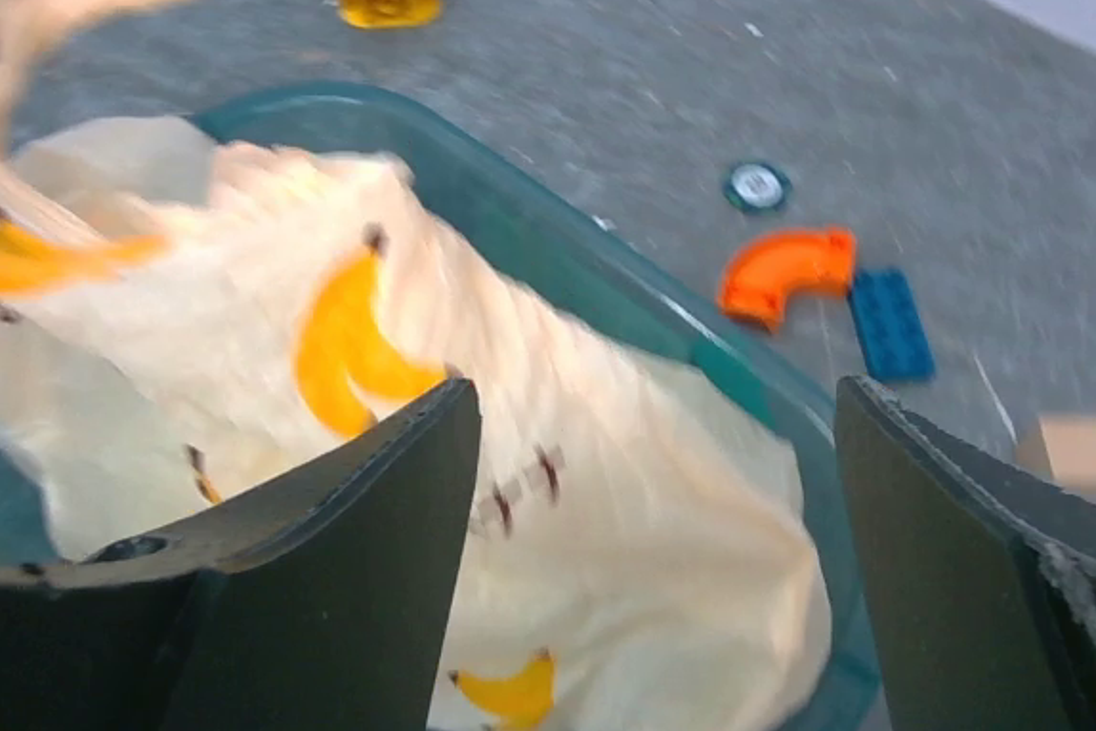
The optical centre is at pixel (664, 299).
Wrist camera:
how far is the yellow banana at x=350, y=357 from the camera along each axis (x right, y down, z forward)? give three numbers in inches. -> -2.8, 0.5, 7.4
